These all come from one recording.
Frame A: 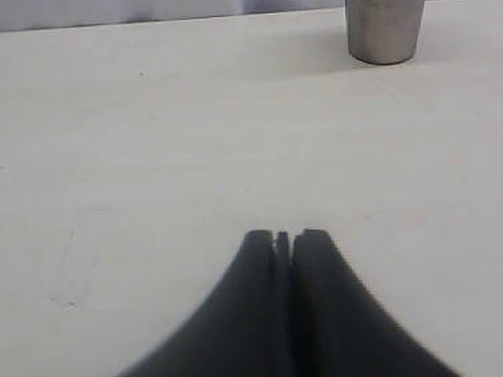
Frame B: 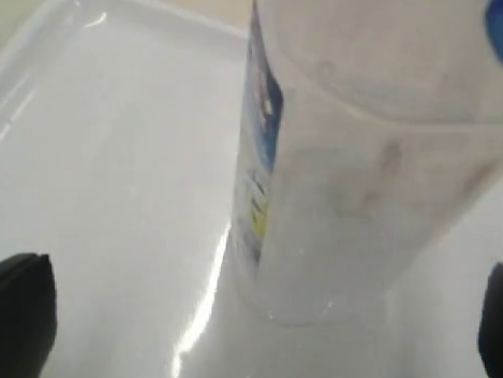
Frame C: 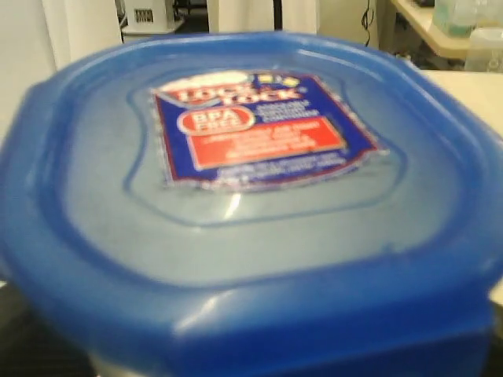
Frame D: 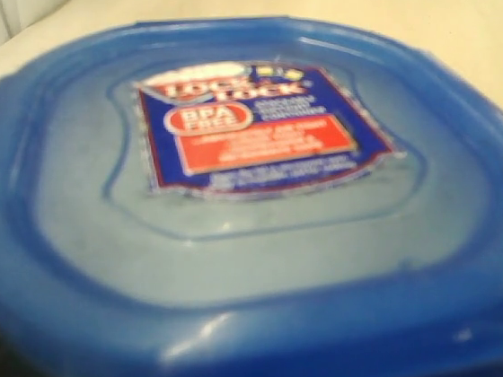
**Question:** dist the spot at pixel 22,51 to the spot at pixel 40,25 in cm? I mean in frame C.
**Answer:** 5.3cm

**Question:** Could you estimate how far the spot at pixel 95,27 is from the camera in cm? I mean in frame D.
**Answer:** 54.3cm

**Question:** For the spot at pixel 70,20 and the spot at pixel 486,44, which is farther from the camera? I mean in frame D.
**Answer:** The spot at pixel 70,20

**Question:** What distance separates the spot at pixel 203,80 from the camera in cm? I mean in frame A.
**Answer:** 56.0cm

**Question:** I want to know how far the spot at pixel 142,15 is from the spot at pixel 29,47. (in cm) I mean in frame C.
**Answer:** 232.8cm

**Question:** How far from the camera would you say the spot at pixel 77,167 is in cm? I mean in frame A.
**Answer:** 46.8cm

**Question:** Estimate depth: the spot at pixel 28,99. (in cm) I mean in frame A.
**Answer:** 55.0cm

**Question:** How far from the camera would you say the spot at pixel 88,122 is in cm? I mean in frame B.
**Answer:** 24.8cm

